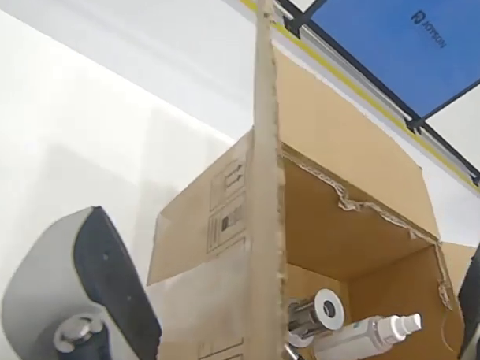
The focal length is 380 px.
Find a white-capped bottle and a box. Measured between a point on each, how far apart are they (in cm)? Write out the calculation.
White-capped bottle: at (368, 337), depth: about 39.7 cm
Box: at (315, 201), depth: about 37.7 cm
Difference across the image: about 15.4 cm
Depth difference = 39.7 - 37.7 = 2.0 cm
Straight-line distance = sqrt(difference across the image^2 + depth difference^2) = sqrt(15.4^2 + 2.0^2) = 15.5 cm
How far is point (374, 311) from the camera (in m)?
0.526
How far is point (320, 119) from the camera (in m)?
0.380
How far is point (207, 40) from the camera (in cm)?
167.6
